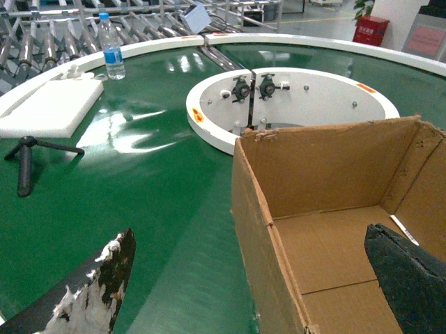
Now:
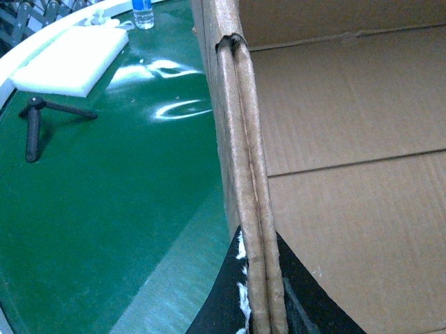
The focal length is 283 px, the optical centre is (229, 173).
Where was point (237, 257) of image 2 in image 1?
on the gripper
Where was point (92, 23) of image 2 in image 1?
[68, 77]
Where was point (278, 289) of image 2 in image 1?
on the gripper
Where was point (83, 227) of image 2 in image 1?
[86, 244]
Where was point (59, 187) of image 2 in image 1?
[56, 214]
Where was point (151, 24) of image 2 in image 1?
[123, 75]
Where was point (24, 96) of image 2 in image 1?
[9, 142]
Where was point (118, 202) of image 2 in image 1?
[117, 219]
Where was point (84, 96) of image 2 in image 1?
[69, 136]
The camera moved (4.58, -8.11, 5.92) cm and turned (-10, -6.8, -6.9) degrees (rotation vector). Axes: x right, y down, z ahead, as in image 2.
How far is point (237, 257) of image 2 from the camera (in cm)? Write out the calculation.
Match in image 1: it moves with the camera, so can't triangulate
Estimated depth ≈ 7.4 cm
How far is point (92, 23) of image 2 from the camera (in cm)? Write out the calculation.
Match in image 1: (68, 77)
Lens distortion: small
Without the rotation = (68, 77) rotated by (10, 6.8, 6.9) degrees = (114, 8)
Disparity in x = 114 - 92 = 22 px
Pixels from centre = 114 - 229 = -115 px
Depth = (focal length * move right - pixels from centre * move ahead) / disparity = (283 * 4.58 - (-115) * 5.92) / 22 = (1296.14 - (-680.8)) / 22 = 1976.94 / 22 = 89.9 cm
